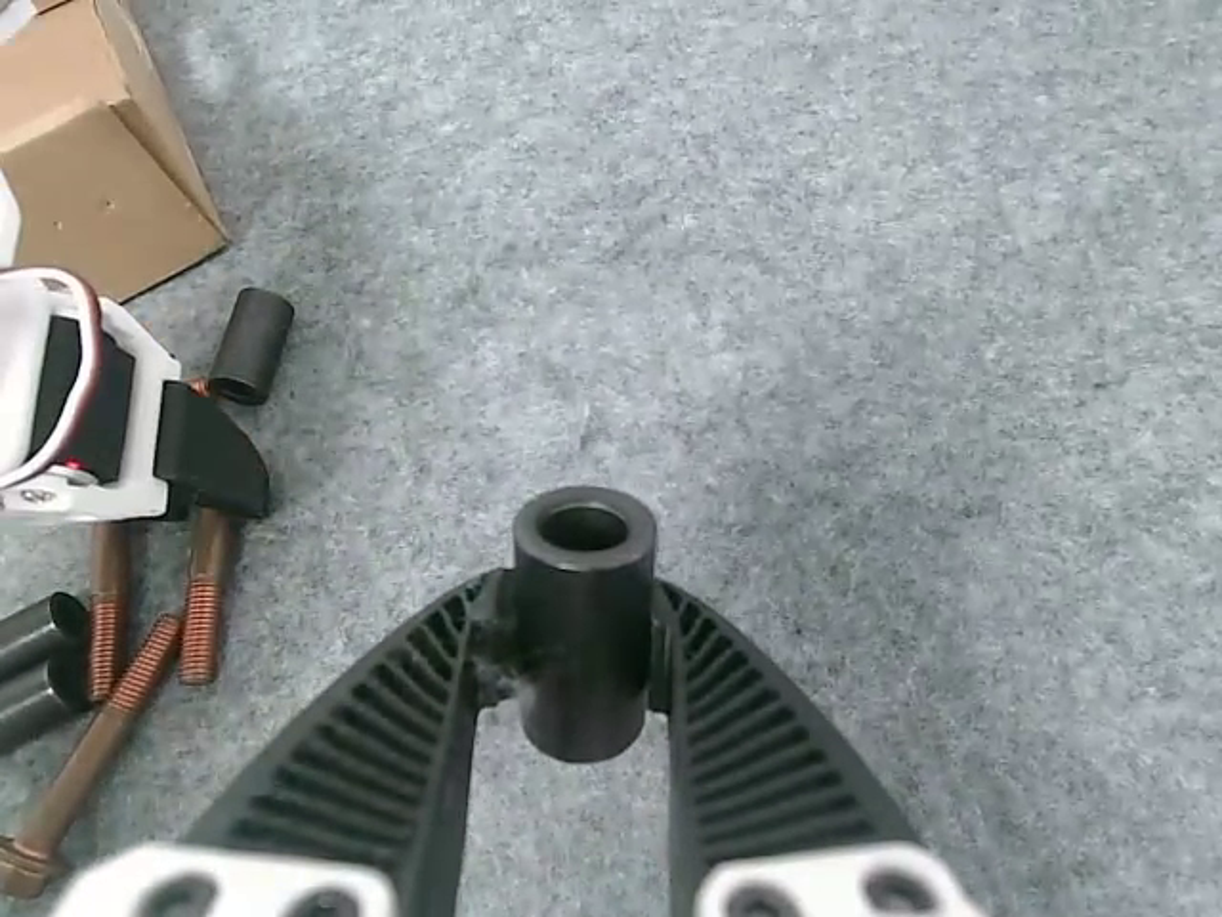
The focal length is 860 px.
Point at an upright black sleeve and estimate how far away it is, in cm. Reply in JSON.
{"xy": [581, 621], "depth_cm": 10.6}
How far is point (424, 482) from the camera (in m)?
0.260
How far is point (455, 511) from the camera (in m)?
0.255
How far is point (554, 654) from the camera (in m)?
0.110
